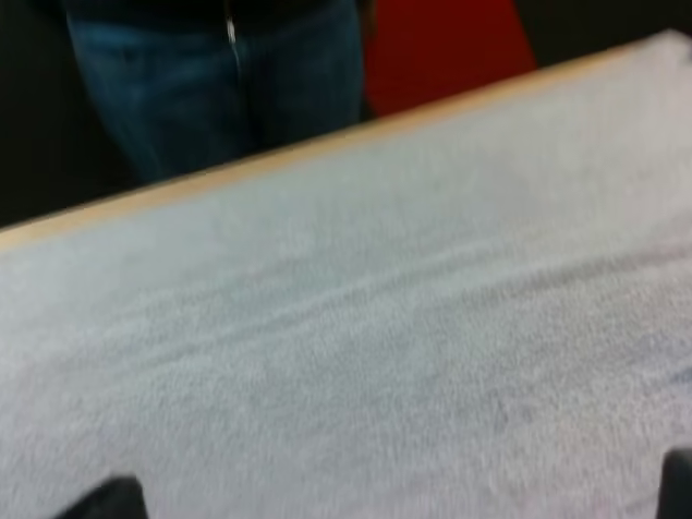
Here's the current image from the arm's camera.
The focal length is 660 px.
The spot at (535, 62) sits 45.8 inches from the camera.
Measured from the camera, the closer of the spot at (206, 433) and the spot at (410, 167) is the spot at (206, 433).
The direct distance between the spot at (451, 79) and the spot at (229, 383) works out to 32.1 inches.
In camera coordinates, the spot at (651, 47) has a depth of 32.3 inches.
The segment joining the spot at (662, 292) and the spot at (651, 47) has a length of 17.5 inches.
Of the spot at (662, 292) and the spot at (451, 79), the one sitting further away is the spot at (451, 79).
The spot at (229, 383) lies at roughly 19.5 inches from the camera.
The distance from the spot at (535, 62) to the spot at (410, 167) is 23.3 inches.
